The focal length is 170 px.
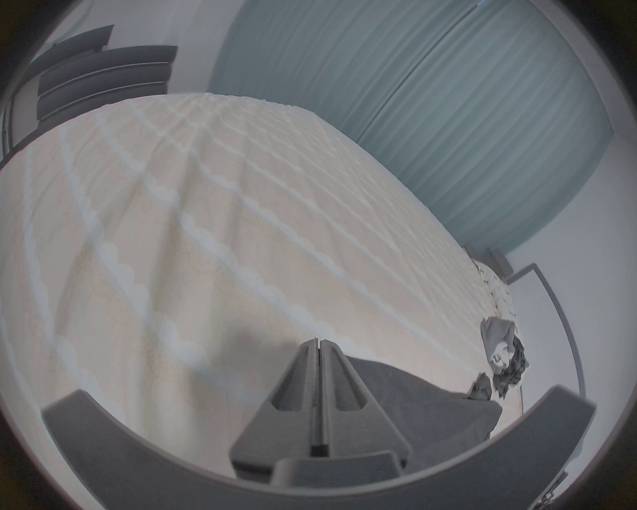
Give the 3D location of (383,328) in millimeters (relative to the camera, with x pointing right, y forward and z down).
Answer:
(81, 193, 91)

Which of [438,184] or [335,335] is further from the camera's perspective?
[438,184]

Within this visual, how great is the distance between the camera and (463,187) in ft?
3.37

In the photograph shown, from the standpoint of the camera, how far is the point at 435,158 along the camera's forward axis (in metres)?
1.01

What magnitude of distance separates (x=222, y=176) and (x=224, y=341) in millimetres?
188

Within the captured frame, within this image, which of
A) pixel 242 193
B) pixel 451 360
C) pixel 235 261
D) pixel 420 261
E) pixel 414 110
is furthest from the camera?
pixel 414 110

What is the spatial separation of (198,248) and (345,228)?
0.679 ft

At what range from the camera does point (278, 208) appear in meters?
0.21

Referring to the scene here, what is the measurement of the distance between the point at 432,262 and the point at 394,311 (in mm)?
302

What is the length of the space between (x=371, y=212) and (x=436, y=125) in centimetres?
119.0

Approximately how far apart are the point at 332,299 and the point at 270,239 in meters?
0.09

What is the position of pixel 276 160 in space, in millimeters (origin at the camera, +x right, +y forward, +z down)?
(-74, 282, -170)

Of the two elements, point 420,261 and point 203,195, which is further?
point 420,261

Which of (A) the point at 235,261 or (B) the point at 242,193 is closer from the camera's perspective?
(A) the point at 235,261

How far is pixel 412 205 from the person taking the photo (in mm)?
702

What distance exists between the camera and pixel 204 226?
0.14 m

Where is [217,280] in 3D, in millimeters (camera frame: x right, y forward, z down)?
(-80, 126, 21)

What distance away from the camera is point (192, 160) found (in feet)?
0.57

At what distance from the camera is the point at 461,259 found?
778mm

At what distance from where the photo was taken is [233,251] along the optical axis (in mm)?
147

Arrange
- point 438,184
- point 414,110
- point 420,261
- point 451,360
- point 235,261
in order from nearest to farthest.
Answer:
point 235,261 < point 451,360 < point 420,261 < point 414,110 < point 438,184

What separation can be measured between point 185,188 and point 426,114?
57.09 inches

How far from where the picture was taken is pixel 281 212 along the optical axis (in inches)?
8.31
